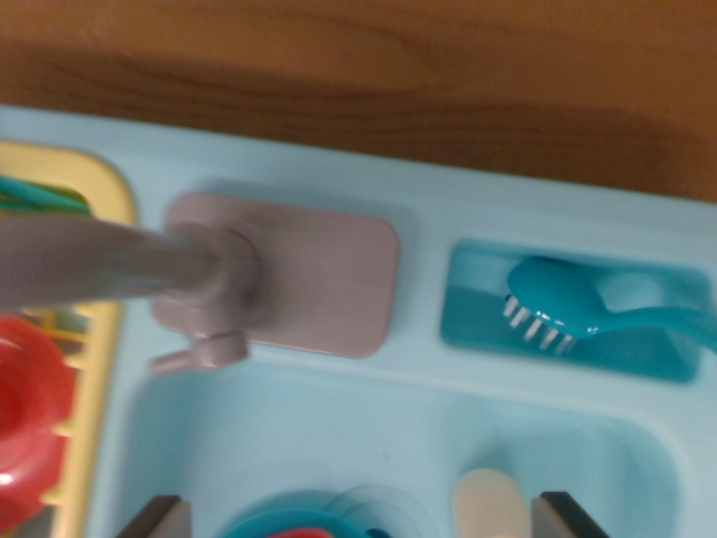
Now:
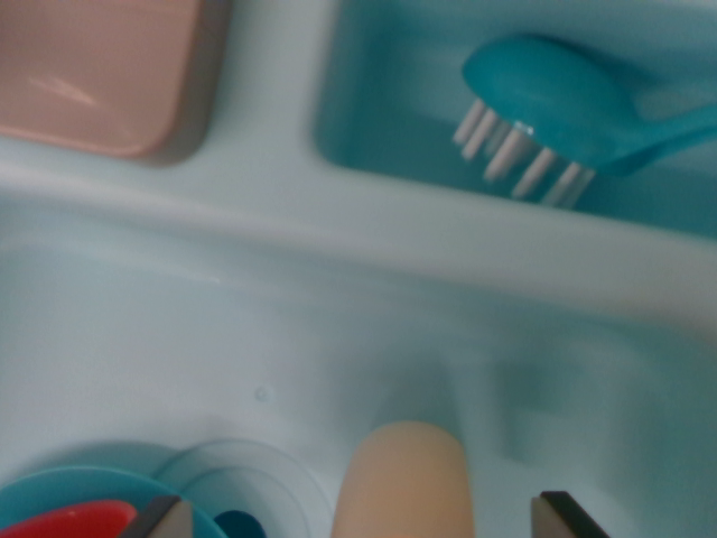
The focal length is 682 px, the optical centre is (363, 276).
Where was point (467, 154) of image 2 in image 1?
[512, 325]
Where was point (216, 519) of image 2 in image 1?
[366, 533]
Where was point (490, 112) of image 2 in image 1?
[523, 308]
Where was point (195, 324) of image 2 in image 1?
[342, 415]
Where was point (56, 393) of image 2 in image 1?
[259, 463]
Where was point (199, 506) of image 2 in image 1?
[353, 527]
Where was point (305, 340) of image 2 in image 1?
[410, 420]
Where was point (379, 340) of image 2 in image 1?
[456, 418]
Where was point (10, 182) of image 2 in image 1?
[286, 364]
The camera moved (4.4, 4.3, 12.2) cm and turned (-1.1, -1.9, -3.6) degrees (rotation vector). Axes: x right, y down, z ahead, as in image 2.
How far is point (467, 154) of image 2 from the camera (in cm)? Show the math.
Same point in image 1: (512, 325)
Lens distortion: small
With the camera's turn undone = (512, 325) rotated by (1.1, 1.9, 3.6) degrees = (533, 322)
Shift in y = 322 − 154 = 168 px
Pixels from centre = 322 − 276 = 46 px
Depth = (focal length × move down − pixels from centre × move ahead) / shift = (682 × 4.3 − 46 × 12.2) / 168 = (2932.6 − 561.2) / 168 = 2371.4 / 168 = 14.1 cm
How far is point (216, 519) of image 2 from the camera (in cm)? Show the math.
Same point in image 1: (366, 533)
Lens distortion: small
With the camera's turn undone = (366, 533) rotated by (1.1, 1.9, 3.6) degrees = (373, 519)
Shift in x = 373 − 216 = 157 px
Pixels from centre = 373 − 363 = 10 px
Depth = (focal length × move right − pixels from centre × move ahead) / shift = (682 × 4.4 − 10 × 12.2) / 157 = (3000.8 − 122) / 157 = 2878.8 / 157 = 18.3 cm
